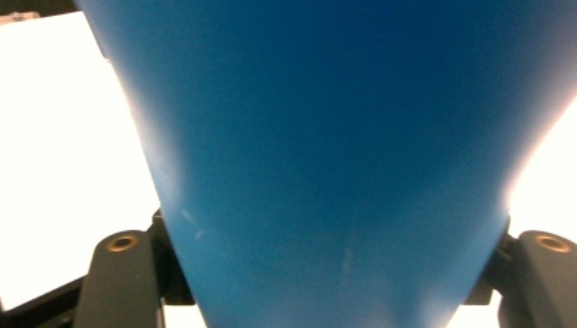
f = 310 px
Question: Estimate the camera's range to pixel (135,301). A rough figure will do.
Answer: ~0.06 m

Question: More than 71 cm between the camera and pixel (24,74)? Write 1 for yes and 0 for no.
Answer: 0

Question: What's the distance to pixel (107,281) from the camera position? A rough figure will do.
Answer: ~0.06 m

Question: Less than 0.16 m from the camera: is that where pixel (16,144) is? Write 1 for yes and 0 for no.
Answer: 0

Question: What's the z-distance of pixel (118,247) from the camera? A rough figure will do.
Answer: ~0.07 m

